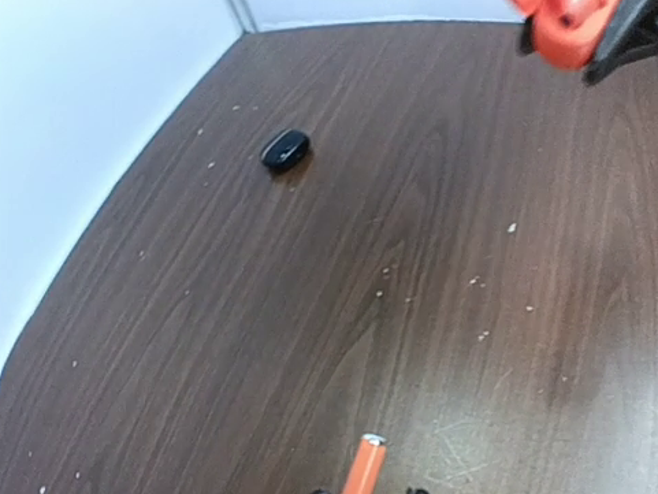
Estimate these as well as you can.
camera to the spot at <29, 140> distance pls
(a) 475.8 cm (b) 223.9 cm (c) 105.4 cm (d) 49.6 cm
(d) 49.6 cm
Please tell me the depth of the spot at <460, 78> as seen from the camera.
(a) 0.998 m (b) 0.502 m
(b) 0.502 m
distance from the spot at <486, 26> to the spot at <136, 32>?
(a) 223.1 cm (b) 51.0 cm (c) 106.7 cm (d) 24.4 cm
(b) 51.0 cm
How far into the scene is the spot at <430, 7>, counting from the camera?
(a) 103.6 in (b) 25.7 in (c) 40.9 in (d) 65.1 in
(b) 25.7 in
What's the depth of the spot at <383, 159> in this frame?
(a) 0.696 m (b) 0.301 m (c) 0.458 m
(c) 0.458 m
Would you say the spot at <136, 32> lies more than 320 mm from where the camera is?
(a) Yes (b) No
(a) Yes
